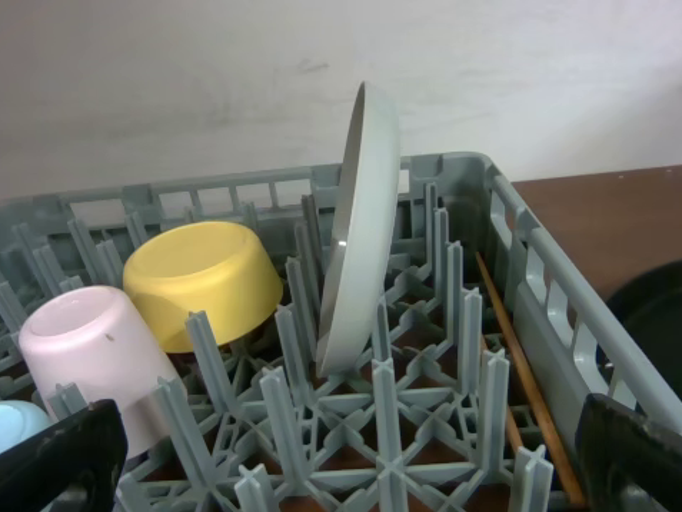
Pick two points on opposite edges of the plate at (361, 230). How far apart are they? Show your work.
Real span: about 14.3 cm
Edge pixels: (342, 371), (383, 94)
Span in pixels = sqrt((383 - 342)^2 + (371 - 94)^2) = 280 px
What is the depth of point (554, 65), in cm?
54.8
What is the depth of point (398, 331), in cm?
35.6
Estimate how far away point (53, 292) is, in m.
0.459
